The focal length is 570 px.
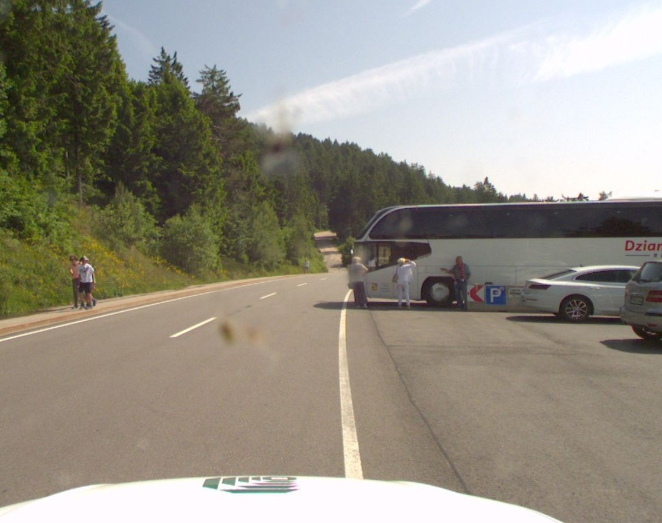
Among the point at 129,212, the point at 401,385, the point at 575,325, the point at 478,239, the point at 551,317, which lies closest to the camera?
the point at 401,385

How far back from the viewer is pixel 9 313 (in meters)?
15.4

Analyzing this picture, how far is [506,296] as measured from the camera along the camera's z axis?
18.3 metres

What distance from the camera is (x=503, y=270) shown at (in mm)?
19447

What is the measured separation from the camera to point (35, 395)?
6.16 metres

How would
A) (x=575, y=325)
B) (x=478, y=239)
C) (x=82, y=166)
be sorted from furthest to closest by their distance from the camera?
(x=82, y=166) → (x=478, y=239) → (x=575, y=325)

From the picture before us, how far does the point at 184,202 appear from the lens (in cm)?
5083

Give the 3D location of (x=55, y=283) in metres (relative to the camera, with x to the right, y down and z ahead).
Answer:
(-9.93, 0.76, 19.28)

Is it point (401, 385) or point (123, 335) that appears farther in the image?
point (123, 335)

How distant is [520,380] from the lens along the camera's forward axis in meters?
7.72

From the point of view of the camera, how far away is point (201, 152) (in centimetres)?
4629

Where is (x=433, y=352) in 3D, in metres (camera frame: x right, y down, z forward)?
(1.60, 1.49, 9.94)

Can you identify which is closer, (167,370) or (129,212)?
(167,370)

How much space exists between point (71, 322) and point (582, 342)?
11.4 metres

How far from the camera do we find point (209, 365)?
8312mm

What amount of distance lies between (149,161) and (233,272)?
12178 millimetres

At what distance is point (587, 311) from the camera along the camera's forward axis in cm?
1524

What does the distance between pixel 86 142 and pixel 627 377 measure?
3365 centimetres

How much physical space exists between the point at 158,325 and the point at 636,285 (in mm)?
9844

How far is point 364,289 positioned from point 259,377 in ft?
39.1

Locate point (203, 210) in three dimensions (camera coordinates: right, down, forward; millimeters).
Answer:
(-10256, -3908, 43719)

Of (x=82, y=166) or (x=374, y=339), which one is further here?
(x=82, y=166)

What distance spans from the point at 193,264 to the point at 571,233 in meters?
24.4
